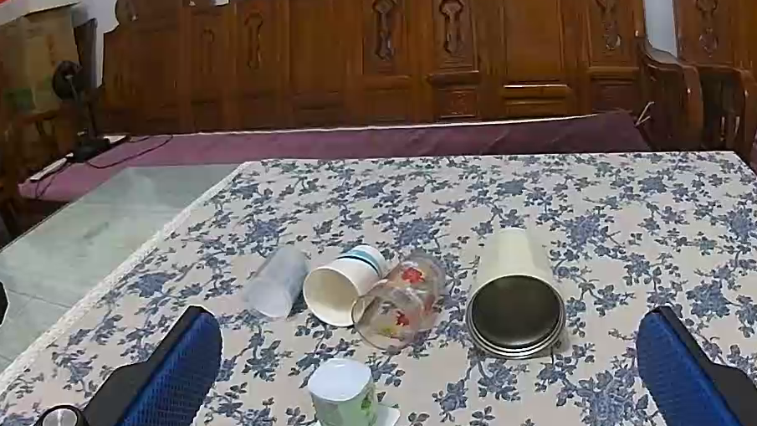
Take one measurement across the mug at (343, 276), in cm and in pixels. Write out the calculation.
True size ≈ 9.8 cm
Endpoints: (318, 317), (365, 244)
Size in the image = √((365 - 318)² + (317 - 244)²) = 87 px
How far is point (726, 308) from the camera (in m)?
0.470
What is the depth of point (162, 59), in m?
1.835
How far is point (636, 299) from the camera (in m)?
0.514
